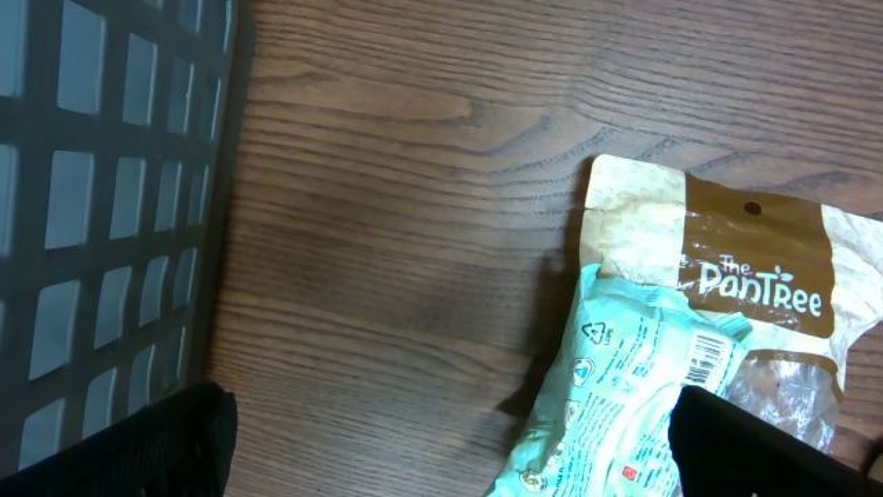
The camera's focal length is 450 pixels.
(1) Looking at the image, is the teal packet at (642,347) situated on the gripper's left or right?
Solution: right
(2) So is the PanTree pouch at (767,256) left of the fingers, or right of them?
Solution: Right.
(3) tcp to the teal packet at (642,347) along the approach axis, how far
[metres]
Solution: 0.074 m or so.
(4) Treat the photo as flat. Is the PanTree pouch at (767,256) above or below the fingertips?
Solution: In the photo, the PanTree pouch at (767,256) is above the fingertips.
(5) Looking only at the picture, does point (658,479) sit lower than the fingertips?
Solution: Yes.
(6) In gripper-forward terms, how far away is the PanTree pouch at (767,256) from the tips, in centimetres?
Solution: The PanTree pouch at (767,256): 10.4 cm.
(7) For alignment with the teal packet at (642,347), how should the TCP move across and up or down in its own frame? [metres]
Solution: It's 0.081 m right and 0.042 m down in the gripper's frame.
